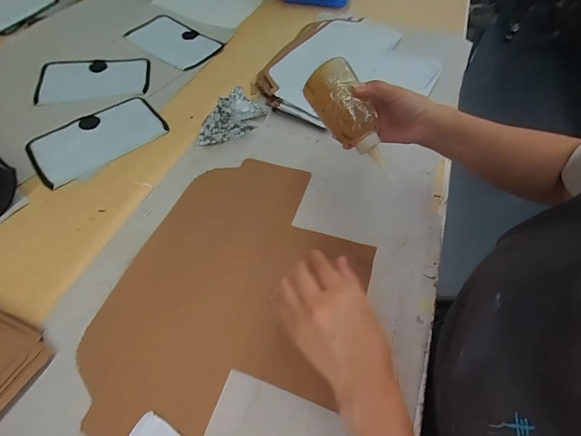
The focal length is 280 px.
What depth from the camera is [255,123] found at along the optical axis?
521mm

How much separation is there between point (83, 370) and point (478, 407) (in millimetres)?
395

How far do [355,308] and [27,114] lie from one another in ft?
2.268

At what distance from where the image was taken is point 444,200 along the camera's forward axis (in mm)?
443

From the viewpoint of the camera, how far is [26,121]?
0.529m

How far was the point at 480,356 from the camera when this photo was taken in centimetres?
22.9

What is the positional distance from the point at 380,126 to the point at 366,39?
602mm

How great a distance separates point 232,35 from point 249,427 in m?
0.815

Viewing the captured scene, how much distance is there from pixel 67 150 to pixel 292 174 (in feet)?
1.401

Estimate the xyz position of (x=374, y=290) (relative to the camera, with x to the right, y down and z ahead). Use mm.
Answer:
(112, 97, 371)

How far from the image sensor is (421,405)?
1.003ft

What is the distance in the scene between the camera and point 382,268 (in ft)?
1.258

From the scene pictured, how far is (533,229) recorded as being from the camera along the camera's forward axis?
25.0cm

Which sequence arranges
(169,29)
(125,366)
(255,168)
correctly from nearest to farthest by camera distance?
(125,366)
(255,168)
(169,29)

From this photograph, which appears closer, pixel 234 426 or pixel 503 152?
pixel 234 426

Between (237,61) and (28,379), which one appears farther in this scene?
(237,61)

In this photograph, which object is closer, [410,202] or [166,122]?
[410,202]

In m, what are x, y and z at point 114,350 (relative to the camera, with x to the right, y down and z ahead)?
(-0.212, 0.159, 0.333)

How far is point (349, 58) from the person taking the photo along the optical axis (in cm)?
83.6

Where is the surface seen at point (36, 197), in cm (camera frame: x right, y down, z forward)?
(-40.8, -3.3, 44.4)

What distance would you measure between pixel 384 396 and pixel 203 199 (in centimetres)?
34.6

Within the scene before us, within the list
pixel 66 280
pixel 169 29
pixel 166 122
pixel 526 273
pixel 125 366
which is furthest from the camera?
pixel 169 29

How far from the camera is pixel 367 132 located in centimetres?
34.0
